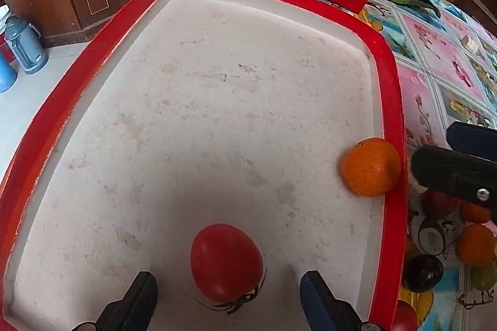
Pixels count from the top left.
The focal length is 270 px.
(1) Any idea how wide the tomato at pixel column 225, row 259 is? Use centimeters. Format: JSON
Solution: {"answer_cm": 3.0}
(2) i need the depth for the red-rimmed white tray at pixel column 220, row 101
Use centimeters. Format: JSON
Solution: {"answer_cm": 16.0}
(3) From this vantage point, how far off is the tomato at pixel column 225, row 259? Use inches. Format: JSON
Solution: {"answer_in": 4.3}
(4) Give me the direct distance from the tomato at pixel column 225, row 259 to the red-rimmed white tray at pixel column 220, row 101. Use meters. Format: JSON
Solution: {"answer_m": 0.102}
